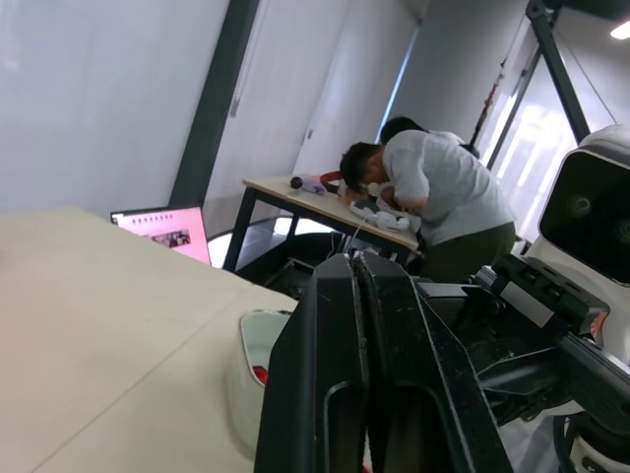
the spot at (x=593, y=237) depth estimate (inches)	5.3
distance camera to the spot at (x=96, y=453) (inches)	11.5
depth separation the spot at (x=543, y=326) to the spot at (x=98, y=396) (inches)	8.3
estimated 3D distance, the spot at (x=598, y=159) to the spot at (x=543, y=326) (inches)	2.4
the spot at (x=77, y=457) to the spot at (x=96, y=453) dist (inches)	0.5
the spot at (x=193, y=316) depth (from camera) (inches)	20.3
